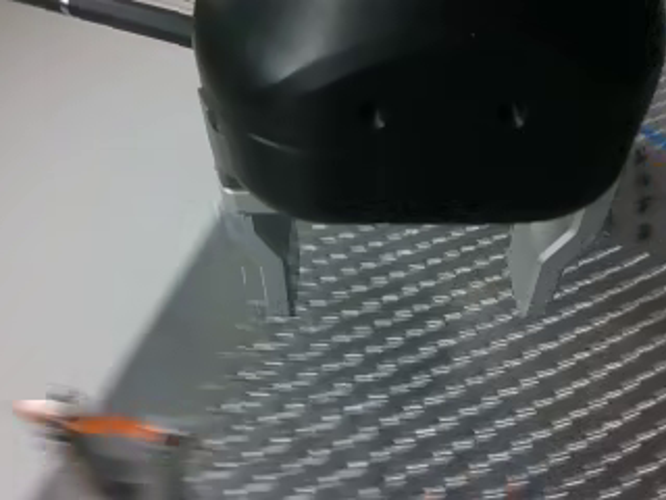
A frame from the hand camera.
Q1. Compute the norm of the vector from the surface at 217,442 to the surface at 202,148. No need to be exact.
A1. 24 cm

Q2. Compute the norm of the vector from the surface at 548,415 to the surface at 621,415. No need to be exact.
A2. 4 cm

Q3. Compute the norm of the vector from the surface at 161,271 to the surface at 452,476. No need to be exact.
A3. 20 cm

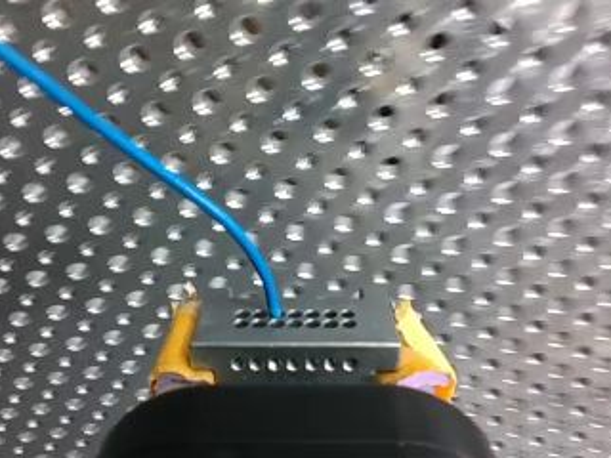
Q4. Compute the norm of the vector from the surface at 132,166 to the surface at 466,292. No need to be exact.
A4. 15 cm

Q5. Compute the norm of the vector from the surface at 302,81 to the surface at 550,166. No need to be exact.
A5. 10 cm

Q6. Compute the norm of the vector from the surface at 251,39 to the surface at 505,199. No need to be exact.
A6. 11 cm

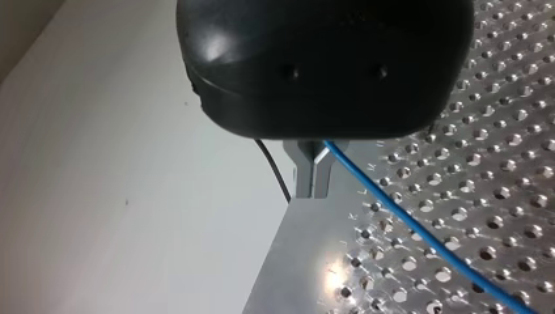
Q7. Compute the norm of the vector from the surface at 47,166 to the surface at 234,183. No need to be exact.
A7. 83 cm

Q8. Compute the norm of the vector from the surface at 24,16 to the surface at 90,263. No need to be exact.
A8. 150 cm

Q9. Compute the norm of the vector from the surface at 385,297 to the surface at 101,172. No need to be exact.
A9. 138 cm

